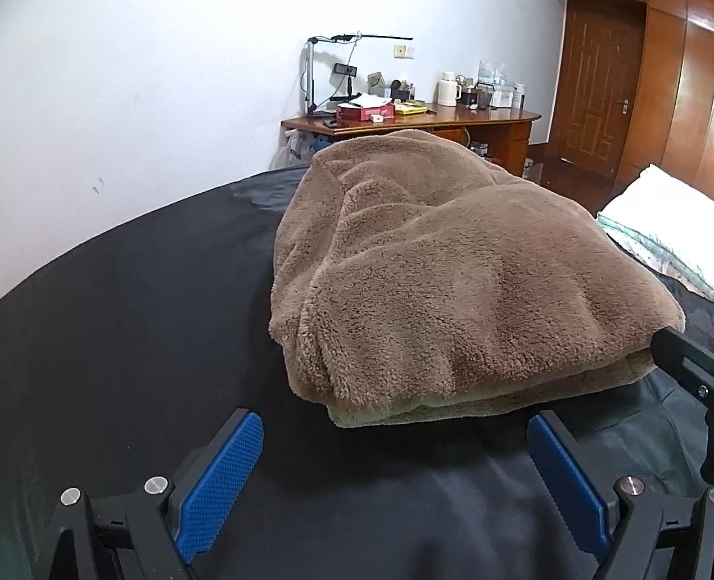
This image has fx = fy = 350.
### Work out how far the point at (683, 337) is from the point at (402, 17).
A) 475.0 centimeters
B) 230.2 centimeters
B

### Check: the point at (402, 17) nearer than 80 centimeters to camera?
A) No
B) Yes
A

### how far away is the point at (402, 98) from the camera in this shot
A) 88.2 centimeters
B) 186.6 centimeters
B

